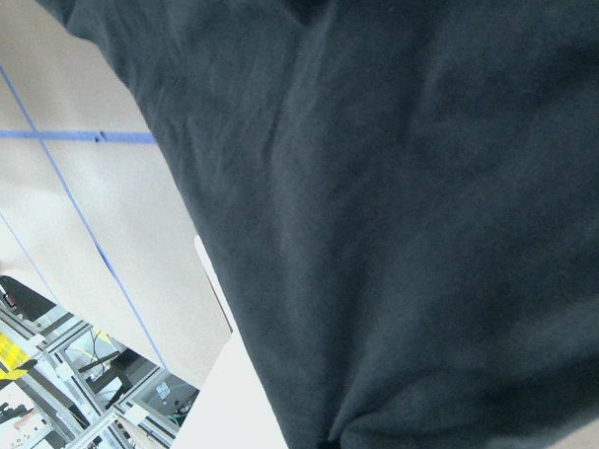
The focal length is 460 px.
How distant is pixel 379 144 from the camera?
223 millimetres

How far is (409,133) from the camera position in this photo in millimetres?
215

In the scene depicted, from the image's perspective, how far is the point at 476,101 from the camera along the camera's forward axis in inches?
7.66

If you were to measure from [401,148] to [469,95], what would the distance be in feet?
0.130

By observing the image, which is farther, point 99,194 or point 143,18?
point 99,194

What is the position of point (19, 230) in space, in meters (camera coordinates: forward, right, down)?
(0.862, -0.525, 0.011)

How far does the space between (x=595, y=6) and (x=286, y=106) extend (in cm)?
13.7

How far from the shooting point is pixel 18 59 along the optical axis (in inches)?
18.25

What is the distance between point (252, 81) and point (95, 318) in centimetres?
74.3

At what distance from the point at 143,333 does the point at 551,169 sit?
650 mm

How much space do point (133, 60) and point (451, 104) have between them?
212 mm

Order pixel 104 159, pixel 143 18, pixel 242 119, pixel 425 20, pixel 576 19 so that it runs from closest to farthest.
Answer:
pixel 576 19 < pixel 425 20 < pixel 242 119 < pixel 143 18 < pixel 104 159

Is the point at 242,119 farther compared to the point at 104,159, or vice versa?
the point at 104,159

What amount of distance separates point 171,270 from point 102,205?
11.7 centimetres

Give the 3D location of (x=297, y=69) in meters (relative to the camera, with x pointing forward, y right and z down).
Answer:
(0.228, -0.001, -0.077)

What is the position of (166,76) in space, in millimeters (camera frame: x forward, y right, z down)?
(291, -85, -94)

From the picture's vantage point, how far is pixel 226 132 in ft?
0.874

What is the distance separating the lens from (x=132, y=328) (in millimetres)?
731

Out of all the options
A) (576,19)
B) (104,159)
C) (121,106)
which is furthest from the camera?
(104,159)

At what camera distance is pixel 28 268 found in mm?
996

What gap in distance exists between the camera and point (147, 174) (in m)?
0.419

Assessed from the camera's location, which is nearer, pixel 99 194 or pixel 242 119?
pixel 242 119

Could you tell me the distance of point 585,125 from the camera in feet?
0.589
